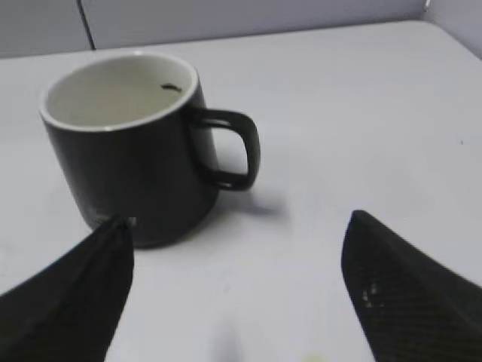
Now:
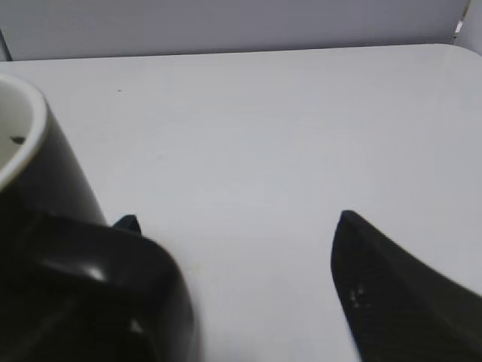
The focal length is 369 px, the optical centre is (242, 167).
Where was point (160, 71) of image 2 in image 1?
[205, 53]
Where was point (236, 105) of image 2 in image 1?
[261, 73]
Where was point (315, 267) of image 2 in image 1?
[315, 157]
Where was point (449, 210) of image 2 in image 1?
[397, 126]
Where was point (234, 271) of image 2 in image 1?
[270, 161]
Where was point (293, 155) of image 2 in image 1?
[301, 101]
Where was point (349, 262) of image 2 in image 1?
on the gripper
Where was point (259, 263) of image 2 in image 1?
[284, 157]
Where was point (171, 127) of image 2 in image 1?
[219, 89]
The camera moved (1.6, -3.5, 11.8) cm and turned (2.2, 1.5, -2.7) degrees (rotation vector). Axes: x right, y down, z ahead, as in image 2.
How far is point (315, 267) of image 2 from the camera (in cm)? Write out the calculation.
Match in image 1: (315, 157)
Lens distortion: small
With the camera's turn undone = (315, 157) rotated by (-2.2, -1.5, 2.7) degrees = (305, 174)
Disparity in y = 174 - 267 = -93 px
Pixels from centre = 174 - 167 = 7 px
Depth = (focal length * move down - pixels from centre * move ahead) / disparity = (369 * (-3.5) - 7 * 11.8) / (-93) = (-1291.5 - 82.6) / (-93) = -1374.1 / (-93) = 14.8 cm
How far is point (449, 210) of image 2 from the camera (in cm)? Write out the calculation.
Match in image 1: (397, 126)
Lens distortion: small
With the camera's turn undone = (397, 126) rotated by (-2.2, -1.5, 2.7) degrees = (387, 148)
Disparity in x = 387 - 449 = -62 px
Pixels from centre = 387 - 242 = 145 px
Depth = (focal length * move right - pixels from centre * move ahead) / disparity = (369 * 1.6 - 145 * 11.8) / (-62) = (590.4 - 1711) / (-62) = -1120.6 / (-62) = 18.1 cm
